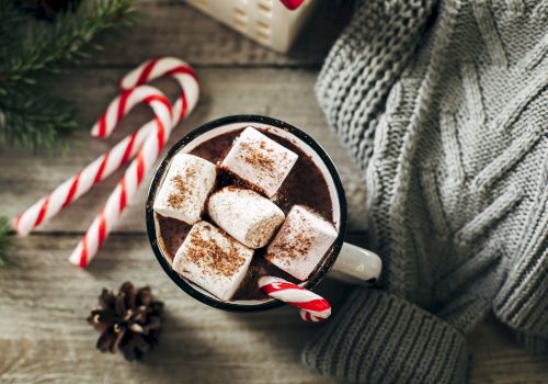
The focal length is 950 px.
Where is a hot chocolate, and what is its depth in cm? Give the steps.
Pixel: (243, 214)
Edges: (158, 221), (331, 207)
Span in pixels = √((331 − 158)² + (221 − 207)²) = 174 px
True span ≈ 7.4 cm
Depth = focal length × true span ÷ span in pixels = 950 × 7.4 ÷ 174 = 40.4 cm
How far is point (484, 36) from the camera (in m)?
0.453
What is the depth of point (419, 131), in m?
0.460
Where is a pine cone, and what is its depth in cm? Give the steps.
Pixel: (127, 320)
Edges: (114, 352), (136, 289)
Span in pixels = √((136 − 114)² + (352 − 289)²) = 67 px
True span ≈ 3.4 cm
Depth = focal length × true span ÷ span in pixels = 950 × 3.4 ÷ 67 = 48.2 cm
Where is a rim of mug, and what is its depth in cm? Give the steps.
Pixel: (191, 138)
Edges: (153, 248), (335, 167)
Span in pixels = √((335 − 153)² + (248 − 167)²) = 199 px
True span ≈ 8.7 cm
Depth = focal length × true span ÷ span in pixels = 950 × 8.7 ÷ 199 = 41.5 cm
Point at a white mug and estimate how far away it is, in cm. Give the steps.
Pixel: (339, 253)
Edges: (163, 159), (380, 269)
Span in pixels = √((380 − 163)² + (269 − 159)²) = 243 px
True span ≈ 10.7 cm
Depth = focal length × true span ÷ span in pixels = 950 × 10.7 ÷ 243 = 41.8 cm
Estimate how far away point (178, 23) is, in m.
0.507
